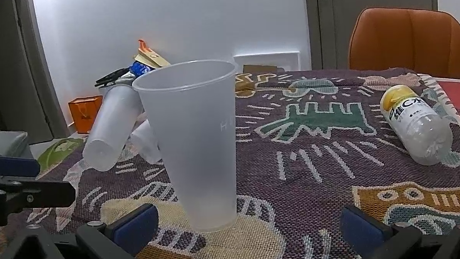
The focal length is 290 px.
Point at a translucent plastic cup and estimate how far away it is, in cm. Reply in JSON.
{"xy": [188, 99], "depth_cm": 19.4}
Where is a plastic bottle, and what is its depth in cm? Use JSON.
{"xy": [419, 127], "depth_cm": 29.2}
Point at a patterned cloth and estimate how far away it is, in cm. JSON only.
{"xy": [316, 146], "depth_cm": 37.8}
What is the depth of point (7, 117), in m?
2.42
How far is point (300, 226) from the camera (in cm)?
25.8
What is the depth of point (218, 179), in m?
0.24
